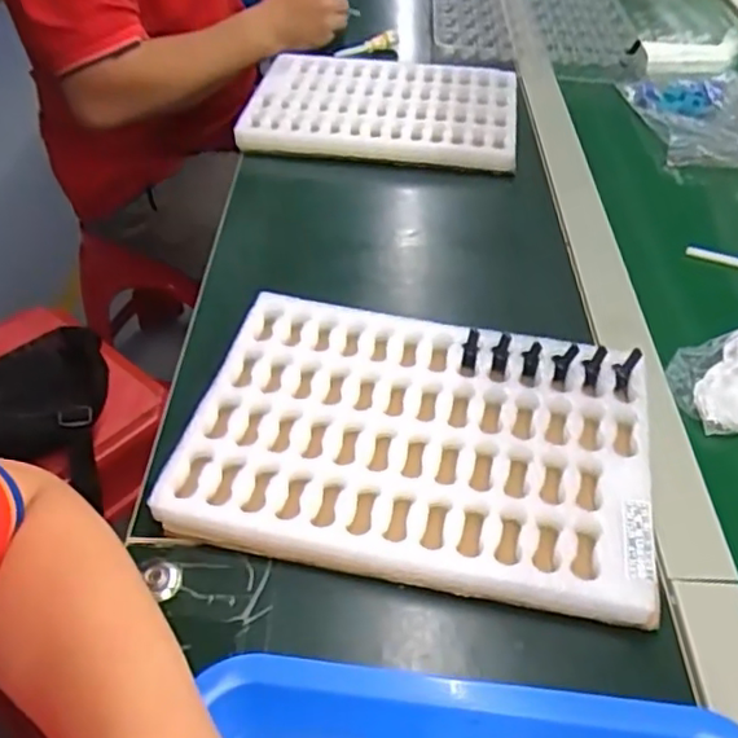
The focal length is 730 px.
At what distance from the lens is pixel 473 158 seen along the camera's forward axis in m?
0.690

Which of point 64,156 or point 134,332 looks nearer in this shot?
point 64,156

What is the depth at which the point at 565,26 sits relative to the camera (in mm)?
873

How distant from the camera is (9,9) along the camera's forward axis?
0.923 m

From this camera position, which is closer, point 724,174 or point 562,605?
point 562,605

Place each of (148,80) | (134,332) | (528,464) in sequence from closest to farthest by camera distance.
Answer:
(528,464)
(148,80)
(134,332)

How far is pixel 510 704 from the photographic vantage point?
0.322 m

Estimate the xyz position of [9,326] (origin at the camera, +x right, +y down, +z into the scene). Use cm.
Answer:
(-46.8, -5.5, 94.9)

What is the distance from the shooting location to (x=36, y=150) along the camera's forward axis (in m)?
1.075

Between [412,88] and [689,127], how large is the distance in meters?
0.291

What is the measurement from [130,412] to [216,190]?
0.319 meters

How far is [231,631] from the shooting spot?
0.379 meters

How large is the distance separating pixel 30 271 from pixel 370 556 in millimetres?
1069

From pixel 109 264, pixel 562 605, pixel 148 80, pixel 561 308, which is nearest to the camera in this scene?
pixel 562 605

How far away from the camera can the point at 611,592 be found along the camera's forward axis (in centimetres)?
36.9

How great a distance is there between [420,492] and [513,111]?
472 mm

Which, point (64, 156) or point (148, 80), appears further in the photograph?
point (64, 156)

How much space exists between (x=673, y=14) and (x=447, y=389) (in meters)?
0.874

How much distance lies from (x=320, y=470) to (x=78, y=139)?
0.795 metres

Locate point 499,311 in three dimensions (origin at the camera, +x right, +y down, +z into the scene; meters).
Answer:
(0.103, -0.046, 0.580)

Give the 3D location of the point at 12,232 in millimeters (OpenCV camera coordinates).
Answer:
(-594, -227, 1213)

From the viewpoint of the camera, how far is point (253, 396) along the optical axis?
0.463 metres

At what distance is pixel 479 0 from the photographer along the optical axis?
92.4 centimetres
